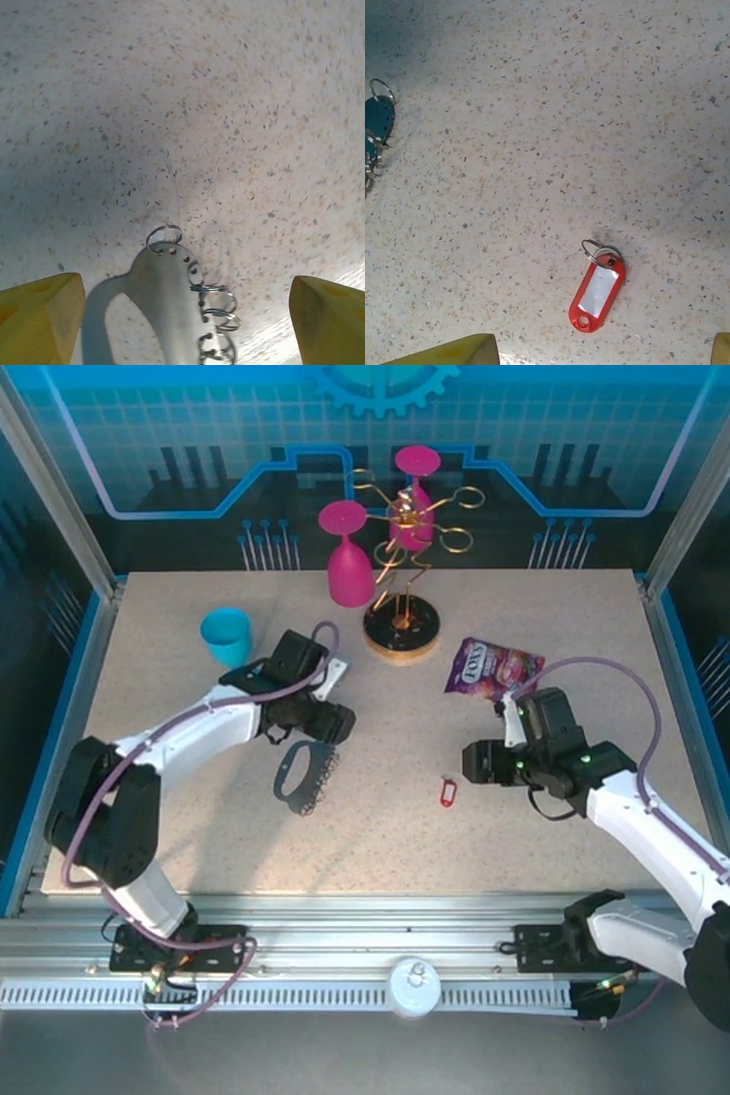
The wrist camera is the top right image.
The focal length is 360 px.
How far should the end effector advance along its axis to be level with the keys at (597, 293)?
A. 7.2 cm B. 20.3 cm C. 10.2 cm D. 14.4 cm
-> C
